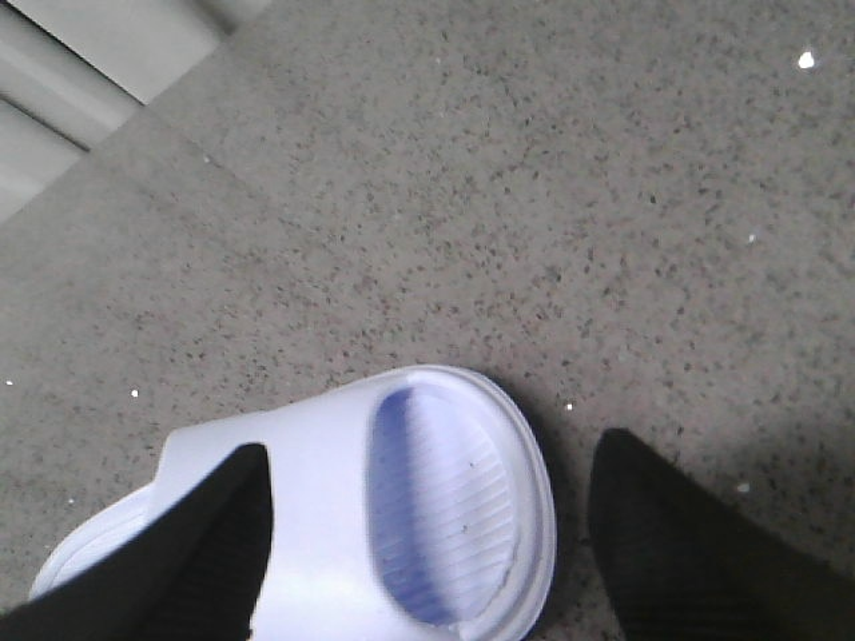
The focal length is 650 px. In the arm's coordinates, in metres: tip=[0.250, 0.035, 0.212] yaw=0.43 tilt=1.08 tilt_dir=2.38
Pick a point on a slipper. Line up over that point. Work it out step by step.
Slipper: pixel (414, 510)
Where the gripper would land: (633, 575)
Gap right in the image ≈ -0.059 m
Gap up in the image ≈ 0.025 m
Image right, in the arm's axes = (cos(yaw), sin(yaw)) = (cos(0.43), sin(0.43)) = (0.909, 0.417)
Image up, in the arm's axes = (-sin(yaw), cos(yaw)) = (-0.417, 0.909)
Move = gap right · image right + gap up · image up = -0.059 · (0.909, 0.417) + 0.025 · (-0.417, 0.909) = (-0.064, -0.002) m
Target = tip + move = (0.250, 0.035) + (-0.064, -0.002) = (0.186, 0.033) m
Distance to move = √((-0.064)² + (-0.002)²) = 0.064 m
Lined up to begin with (within 0.02 m)? 0.064 ≥ 0.02, so no
